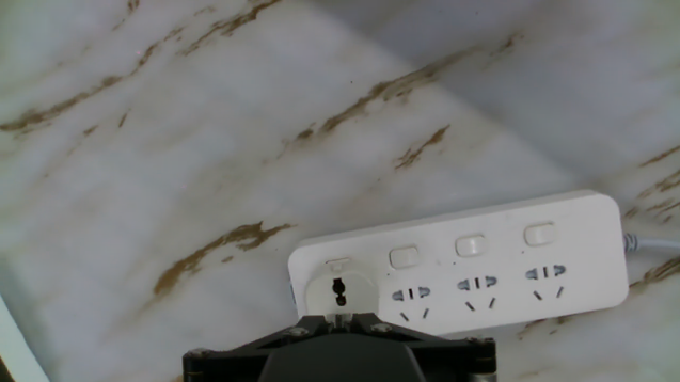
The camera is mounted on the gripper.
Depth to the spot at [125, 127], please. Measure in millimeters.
337 mm from the camera.
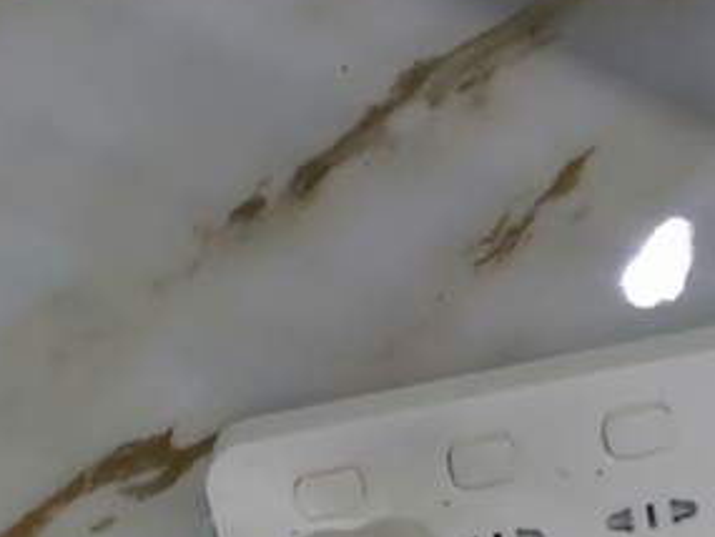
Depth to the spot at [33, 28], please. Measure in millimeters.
310 mm from the camera.
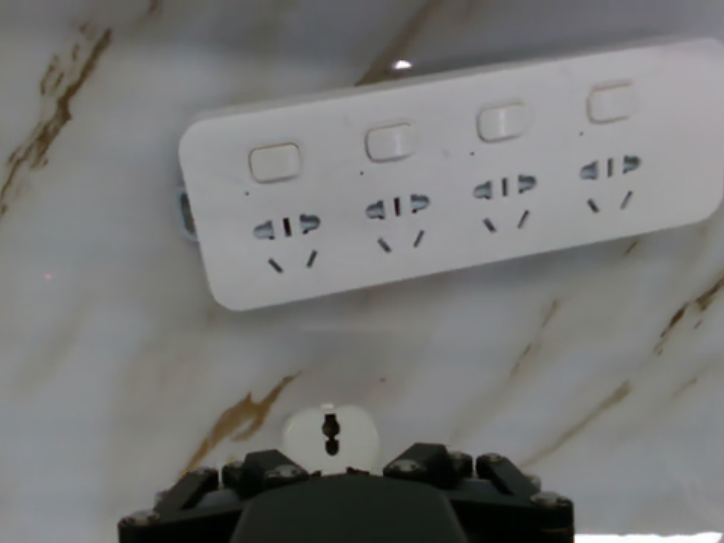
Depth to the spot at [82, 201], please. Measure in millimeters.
264 mm from the camera.
